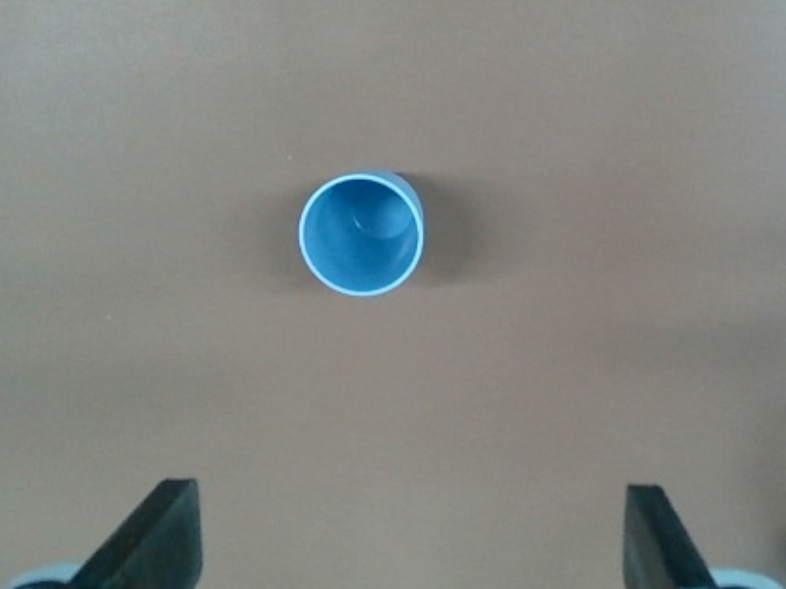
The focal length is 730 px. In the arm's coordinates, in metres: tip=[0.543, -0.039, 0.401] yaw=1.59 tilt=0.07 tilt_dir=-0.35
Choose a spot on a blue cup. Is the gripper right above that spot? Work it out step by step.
Blue cup: pixel (363, 217)
Spot straight below the gripper: (461, 220)
Gap right in the image ≈ -0.074 m
Gap up in the image ≈ 0.003 m
Image right, in the arm's axes = (cos(yaw), sin(yaw)) = (cos(1.59), sin(1.59)) = (-0.019, 1.000)
Image up, in the arm's axes = (-sin(yaw), cos(yaw)) = (-1.000, -0.019)
Move = gap right * image right + gap up * image up = -0.074 * (-0.019, 1.000) + 0.003 * (-1.000, -0.019) = (-0.002, -0.074) m
New position = tip + move = (0.543, -0.039) + (-0.002, -0.074) = (0.541, -0.113) m
Length of the move = sqrt((-0.002)^2 + (-0.074)^2) = 0.074 m
Lined up (within 0.02 m)? 0.074 >= 0.02, so no
